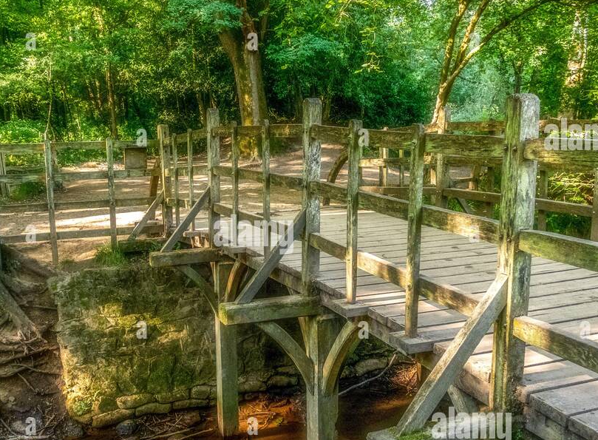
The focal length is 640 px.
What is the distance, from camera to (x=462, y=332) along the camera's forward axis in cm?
331

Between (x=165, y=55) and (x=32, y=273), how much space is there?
1326 centimetres

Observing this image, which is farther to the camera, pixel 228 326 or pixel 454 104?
pixel 454 104

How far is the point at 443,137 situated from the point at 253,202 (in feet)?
26.6

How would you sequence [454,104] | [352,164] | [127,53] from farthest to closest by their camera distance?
[454,104] > [127,53] > [352,164]

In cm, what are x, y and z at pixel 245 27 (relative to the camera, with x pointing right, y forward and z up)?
(-151, 1820, 533)

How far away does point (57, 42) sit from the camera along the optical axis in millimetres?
18074

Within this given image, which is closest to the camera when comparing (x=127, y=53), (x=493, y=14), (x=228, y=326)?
(x=228, y=326)

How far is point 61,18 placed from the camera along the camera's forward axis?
19060 mm

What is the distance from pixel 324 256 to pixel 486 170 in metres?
4.53

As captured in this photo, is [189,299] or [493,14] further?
[493,14]

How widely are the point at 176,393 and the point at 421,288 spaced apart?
585cm

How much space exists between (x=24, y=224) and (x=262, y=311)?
735 centimetres

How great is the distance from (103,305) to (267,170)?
13.7 feet

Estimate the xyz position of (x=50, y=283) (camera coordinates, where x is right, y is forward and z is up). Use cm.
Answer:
(-350, 874, -89)

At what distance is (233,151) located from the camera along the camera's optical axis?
22.1 feet

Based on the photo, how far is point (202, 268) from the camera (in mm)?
9339

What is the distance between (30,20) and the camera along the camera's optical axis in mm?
15664

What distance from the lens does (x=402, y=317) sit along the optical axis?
4449mm

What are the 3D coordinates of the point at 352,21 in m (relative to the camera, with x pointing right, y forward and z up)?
(1.17, 14.88, 4.45)

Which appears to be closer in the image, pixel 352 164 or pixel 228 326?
pixel 352 164

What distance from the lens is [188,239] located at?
869 centimetres

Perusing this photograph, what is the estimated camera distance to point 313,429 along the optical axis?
19.2 feet
